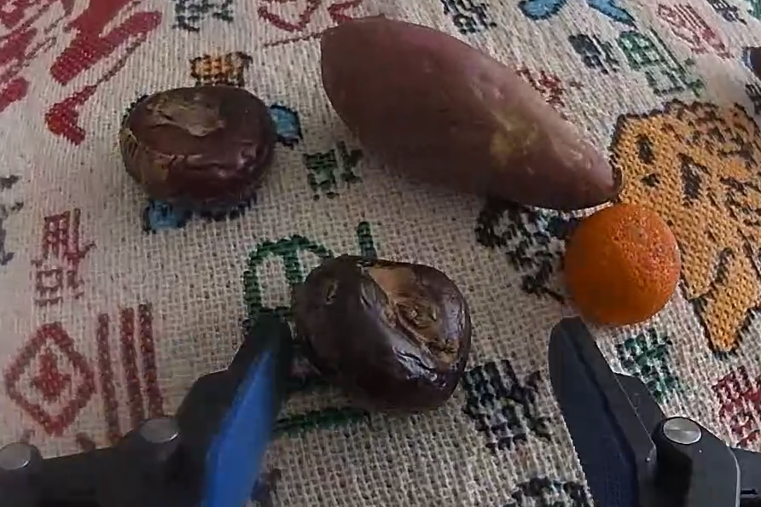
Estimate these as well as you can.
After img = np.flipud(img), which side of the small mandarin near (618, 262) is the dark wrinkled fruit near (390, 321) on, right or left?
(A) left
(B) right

A

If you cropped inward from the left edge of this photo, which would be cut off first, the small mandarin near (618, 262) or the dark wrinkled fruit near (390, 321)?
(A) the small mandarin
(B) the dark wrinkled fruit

B

